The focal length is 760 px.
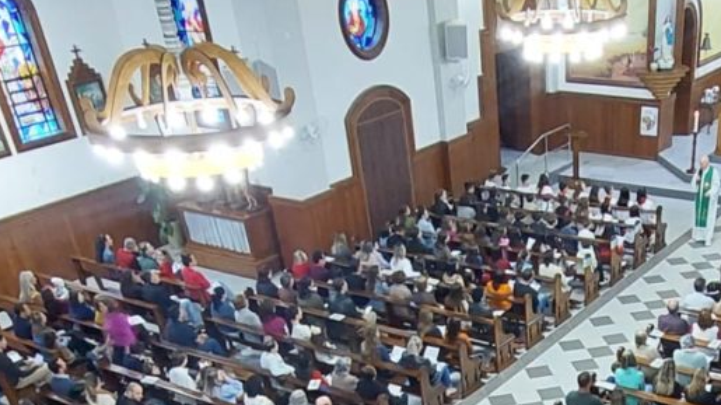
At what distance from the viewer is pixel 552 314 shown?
975cm

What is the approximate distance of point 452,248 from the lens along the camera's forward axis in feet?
36.5

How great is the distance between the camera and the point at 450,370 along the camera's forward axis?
8.74 m

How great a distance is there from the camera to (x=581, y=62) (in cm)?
1509

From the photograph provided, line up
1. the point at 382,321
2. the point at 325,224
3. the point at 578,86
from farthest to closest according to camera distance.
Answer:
1. the point at 578,86
2. the point at 325,224
3. the point at 382,321

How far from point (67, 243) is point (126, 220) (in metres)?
1.03

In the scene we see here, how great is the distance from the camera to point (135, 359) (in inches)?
367

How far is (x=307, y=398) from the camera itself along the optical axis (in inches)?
323

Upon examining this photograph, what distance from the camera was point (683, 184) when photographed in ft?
44.1

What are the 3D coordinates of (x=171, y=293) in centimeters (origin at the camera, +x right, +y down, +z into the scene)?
(-231, 119, 1074)

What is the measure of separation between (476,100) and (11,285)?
26.3 ft

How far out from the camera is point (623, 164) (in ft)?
48.3

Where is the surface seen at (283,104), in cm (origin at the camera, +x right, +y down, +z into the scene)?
(-46, -65, 537)

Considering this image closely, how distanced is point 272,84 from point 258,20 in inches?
35.2

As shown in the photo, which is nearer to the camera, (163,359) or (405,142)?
(163,359)

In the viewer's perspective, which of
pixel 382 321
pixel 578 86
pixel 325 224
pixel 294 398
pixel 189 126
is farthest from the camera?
pixel 578 86

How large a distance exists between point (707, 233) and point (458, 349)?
537 centimetres

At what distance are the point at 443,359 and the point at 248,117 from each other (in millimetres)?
4497

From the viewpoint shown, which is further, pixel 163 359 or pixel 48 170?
pixel 48 170

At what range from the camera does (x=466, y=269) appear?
33.7ft

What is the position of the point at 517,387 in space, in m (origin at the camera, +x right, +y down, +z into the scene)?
(1.85, 2.18, 8.75)

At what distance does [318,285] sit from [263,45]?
3.54 metres
